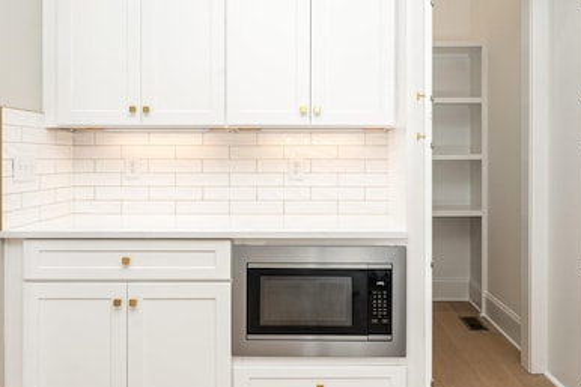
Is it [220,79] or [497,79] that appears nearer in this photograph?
[220,79]

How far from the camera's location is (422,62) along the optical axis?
2.50 metres

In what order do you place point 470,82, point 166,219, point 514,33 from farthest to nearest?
point 470,82 → point 514,33 → point 166,219

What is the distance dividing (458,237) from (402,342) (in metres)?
2.47

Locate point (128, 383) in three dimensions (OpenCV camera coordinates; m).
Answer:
(-0.72, 0.84, 2.56)

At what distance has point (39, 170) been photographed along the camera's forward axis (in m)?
2.85

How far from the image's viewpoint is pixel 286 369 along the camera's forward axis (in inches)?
101

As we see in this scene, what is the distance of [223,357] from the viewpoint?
254cm

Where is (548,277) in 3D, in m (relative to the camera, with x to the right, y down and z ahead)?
(1.45, 0.47, 3.09)

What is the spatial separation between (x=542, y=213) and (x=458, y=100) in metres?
1.59

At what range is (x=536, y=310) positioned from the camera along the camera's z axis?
315 cm

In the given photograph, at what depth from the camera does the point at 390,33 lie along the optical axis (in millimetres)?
2722

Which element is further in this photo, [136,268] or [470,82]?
[470,82]

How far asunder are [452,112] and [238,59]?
8.02 feet

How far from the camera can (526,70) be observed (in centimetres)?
315

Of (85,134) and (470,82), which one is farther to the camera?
(470,82)

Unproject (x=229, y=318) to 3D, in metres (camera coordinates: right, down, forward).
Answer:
(-0.27, 0.56, 2.54)

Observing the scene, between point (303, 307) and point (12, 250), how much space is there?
1.34m

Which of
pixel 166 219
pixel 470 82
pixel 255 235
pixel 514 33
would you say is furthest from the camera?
pixel 470 82

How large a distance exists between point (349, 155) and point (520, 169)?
133 centimetres

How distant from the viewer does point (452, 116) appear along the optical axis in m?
4.63

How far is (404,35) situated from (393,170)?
2.34 ft

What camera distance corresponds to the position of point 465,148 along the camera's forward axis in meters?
4.64
